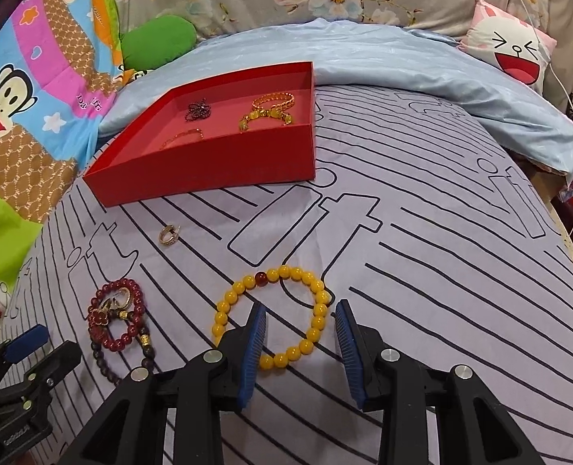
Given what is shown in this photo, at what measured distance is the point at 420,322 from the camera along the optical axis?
0.115 meters

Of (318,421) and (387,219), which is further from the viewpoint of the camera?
(387,219)

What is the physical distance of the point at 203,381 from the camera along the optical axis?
2.48 inches

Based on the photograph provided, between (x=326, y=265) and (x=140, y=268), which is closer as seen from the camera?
(x=326, y=265)

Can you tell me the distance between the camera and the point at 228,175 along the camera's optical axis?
19.5 cm

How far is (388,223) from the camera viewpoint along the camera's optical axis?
16.0 cm

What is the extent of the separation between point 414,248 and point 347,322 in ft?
0.256

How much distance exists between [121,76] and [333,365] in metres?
0.894

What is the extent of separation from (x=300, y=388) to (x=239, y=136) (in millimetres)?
161

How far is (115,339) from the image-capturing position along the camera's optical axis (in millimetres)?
135

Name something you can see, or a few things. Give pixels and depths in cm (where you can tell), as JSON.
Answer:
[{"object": "red tray", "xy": [219, 171], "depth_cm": 19.2}, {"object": "yellow bead bracelet", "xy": [272, 320]}, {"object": "striped bedspread", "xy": [438, 259], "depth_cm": 13.6}]

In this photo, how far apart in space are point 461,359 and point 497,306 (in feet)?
0.146

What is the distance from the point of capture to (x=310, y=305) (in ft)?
0.439

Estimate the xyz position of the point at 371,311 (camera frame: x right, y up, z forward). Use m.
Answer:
(0.046, -0.043, 0.125)

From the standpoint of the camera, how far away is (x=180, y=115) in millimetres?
361

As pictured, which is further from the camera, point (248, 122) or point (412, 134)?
point (248, 122)

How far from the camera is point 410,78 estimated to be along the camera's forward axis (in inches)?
12.07

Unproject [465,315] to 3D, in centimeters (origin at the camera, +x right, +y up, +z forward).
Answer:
(10.3, -4.6, 11.1)
